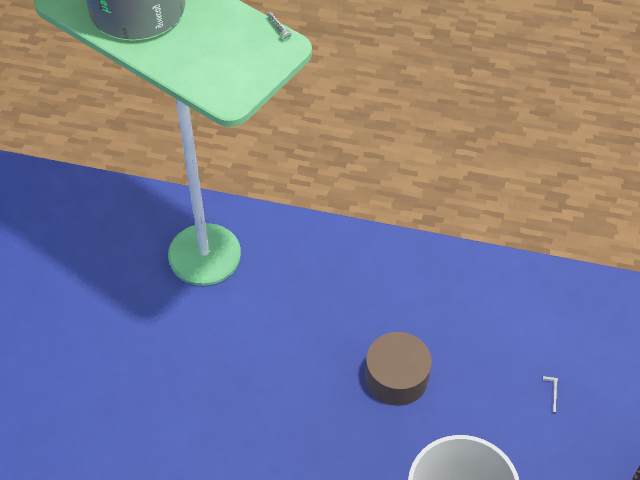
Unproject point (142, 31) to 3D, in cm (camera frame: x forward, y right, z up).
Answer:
(75.1, -11.8, 13.9)

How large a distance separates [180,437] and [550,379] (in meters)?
0.306

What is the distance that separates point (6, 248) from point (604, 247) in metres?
1.106

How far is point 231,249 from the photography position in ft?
3.282

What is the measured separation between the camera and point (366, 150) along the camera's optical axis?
1.946 meters

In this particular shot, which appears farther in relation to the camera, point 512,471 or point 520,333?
point 520,333

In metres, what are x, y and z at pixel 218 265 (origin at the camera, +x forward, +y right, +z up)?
(0.991, -0.089, -0.022)

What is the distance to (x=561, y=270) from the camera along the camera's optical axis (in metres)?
0.998

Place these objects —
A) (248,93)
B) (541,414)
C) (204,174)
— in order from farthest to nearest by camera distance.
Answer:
(204,174), (541,414), (248,93)

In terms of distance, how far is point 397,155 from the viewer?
1.940m

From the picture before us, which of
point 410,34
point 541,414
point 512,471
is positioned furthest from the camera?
point 410,34

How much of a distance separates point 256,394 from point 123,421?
0.109 m

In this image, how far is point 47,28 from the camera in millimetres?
2114

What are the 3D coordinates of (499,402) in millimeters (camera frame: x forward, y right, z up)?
(924, 147, -133)

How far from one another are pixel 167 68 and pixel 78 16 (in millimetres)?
81

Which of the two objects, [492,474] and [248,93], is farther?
[492,474]

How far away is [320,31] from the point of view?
211.1 centimetres

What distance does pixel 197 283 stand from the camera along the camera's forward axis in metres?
0.983

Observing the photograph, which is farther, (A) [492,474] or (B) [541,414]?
(B) [541,414]

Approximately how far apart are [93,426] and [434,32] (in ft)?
4.502

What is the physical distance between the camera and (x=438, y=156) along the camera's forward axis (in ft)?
6.362

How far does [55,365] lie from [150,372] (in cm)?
8.0

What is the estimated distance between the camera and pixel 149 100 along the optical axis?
6.600 feet
